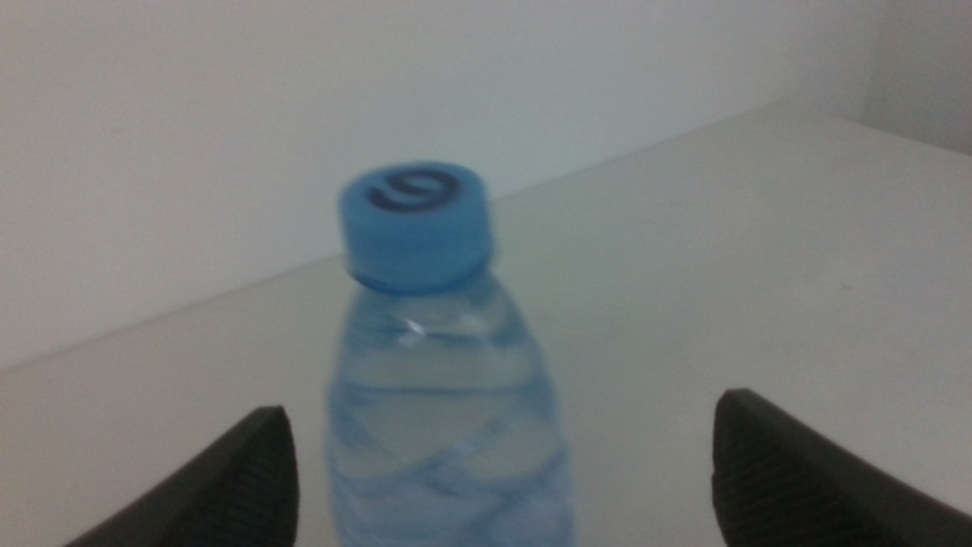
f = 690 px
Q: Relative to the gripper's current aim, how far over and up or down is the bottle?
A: left by 0.7 inches, down by 4.4 inches
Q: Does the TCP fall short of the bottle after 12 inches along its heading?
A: no
